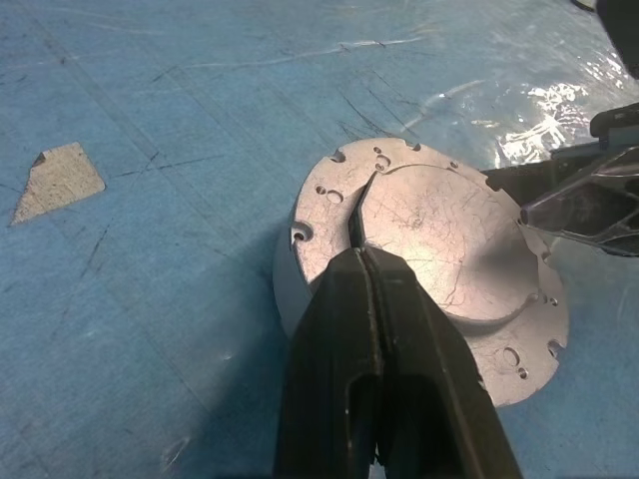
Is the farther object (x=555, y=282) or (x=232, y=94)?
(x=232, y=94)

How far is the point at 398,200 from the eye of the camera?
12.3cm

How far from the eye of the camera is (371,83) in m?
0.247

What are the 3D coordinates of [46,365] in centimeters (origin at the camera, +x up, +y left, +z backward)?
(-3.3, 7.1, -10.1)

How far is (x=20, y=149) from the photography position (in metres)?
0.134

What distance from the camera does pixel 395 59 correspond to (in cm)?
27.7

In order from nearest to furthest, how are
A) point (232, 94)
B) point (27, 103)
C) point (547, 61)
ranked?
point (27, 103)
point (232, 94)
point (547, 61)

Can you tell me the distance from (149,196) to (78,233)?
0.027 m

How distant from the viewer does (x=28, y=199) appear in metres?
0.125

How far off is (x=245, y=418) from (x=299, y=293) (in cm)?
3.9

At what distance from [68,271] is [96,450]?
0.169 ft

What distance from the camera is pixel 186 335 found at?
0.389 ft

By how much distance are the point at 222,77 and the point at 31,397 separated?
0.517ft

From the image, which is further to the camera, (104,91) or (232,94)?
(232,94)

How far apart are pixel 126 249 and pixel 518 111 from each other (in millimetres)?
297

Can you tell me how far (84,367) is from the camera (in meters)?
0.104

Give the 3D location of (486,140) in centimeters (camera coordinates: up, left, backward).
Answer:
(6.6, -10.9, -25.6)

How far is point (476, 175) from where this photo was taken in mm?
144

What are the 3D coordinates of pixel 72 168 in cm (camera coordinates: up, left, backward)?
(2.6, 8.7, -13.7)

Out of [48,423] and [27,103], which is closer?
[48,423]

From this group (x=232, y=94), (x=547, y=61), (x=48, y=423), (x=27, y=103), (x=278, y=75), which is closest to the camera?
(x=48, y=423)

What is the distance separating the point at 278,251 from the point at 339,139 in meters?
0.093

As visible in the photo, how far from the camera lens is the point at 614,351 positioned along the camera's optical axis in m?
0.187
